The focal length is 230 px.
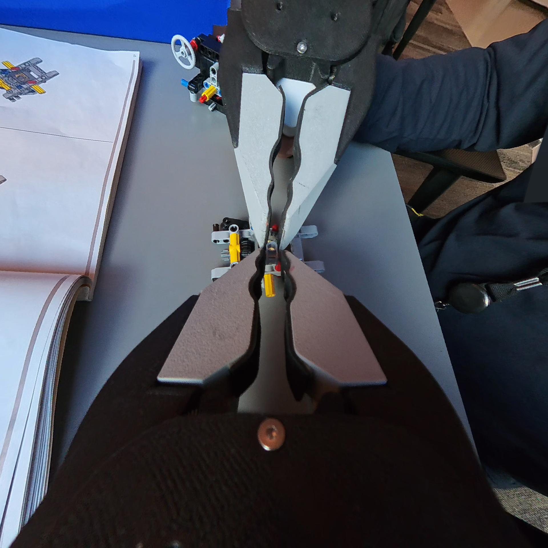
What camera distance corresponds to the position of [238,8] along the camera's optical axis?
349mm

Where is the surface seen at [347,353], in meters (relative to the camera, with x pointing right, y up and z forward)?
(0.023, -0.025, 0.072)

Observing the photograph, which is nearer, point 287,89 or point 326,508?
point 326,508

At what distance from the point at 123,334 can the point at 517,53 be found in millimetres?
470

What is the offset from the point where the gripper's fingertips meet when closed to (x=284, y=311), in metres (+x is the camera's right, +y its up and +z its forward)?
(0.009, -0.045, 0.031)

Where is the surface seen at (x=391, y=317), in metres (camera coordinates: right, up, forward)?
(0.105, -0.039, 0.205)

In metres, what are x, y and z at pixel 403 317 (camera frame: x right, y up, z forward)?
(0.117, -0.039, 0.208)

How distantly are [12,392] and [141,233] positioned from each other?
0.379ft

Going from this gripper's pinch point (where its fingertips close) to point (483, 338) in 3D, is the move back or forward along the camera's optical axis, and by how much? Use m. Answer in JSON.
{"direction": "forward", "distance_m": 0.067}

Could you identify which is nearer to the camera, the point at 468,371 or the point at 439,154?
the point at 468,371

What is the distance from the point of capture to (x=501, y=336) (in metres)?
0.21

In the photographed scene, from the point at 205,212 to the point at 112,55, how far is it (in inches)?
8.22

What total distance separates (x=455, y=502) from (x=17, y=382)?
0.572ft

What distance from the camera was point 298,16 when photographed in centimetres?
12.5

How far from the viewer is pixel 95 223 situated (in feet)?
0.56

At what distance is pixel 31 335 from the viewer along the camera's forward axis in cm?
11.8

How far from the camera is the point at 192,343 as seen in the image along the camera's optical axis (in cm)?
7.5

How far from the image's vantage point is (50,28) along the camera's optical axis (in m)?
0.24

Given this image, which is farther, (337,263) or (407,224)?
(407,224)

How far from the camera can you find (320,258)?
0.21m

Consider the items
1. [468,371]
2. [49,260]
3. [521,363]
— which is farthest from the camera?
[468,371]

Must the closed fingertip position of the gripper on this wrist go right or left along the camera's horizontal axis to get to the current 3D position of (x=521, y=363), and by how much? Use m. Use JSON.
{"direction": "right", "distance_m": 0.211}

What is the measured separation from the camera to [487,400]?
0.729 feet

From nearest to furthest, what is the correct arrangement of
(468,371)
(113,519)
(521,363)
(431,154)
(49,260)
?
(113,519) → (49,260) → (521,363) → (468,371) → (431,154)

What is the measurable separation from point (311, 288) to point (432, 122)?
1.063ft

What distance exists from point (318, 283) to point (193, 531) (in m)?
0.08

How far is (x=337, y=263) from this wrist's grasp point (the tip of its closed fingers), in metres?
0.09
